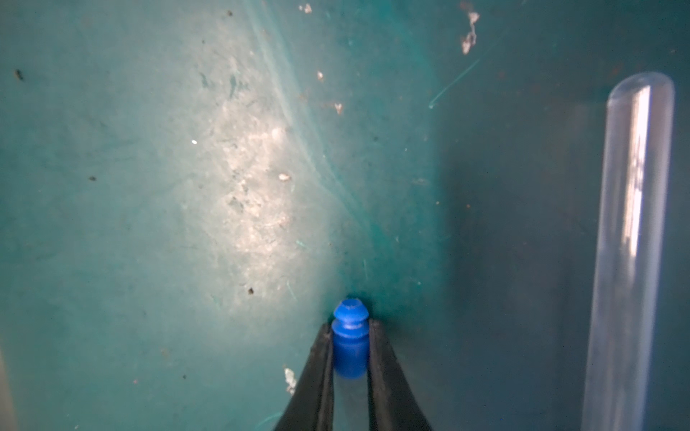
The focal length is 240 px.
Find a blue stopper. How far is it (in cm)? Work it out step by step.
Location: (350, 324)
Edge pixels: (333, 339), (368, 339)
Apparent size = 368 - 333 = 35 px
Physical size ≈ 1.2 cm
Distance = focal length × physical size / apparent size = 240 × 1.2 / 35 = 8.2 cm
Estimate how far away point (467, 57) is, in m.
0.083
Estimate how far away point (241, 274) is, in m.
0.095
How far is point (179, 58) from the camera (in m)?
0.087
